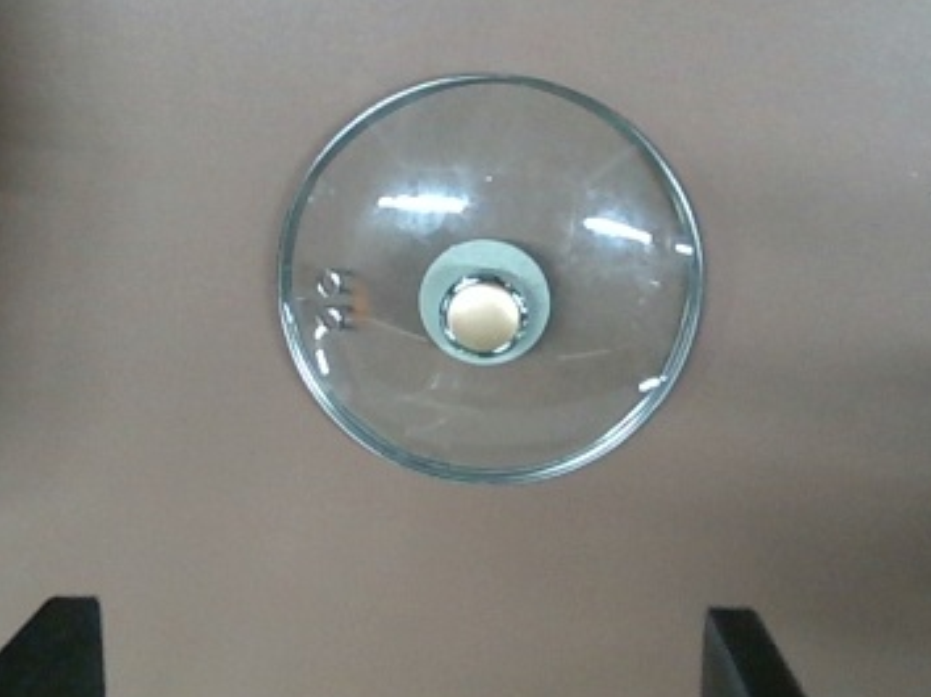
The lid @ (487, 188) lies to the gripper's right.
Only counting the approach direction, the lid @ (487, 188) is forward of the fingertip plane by 418 millimeters.
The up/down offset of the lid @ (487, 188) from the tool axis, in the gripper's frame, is 76 millimeters up.
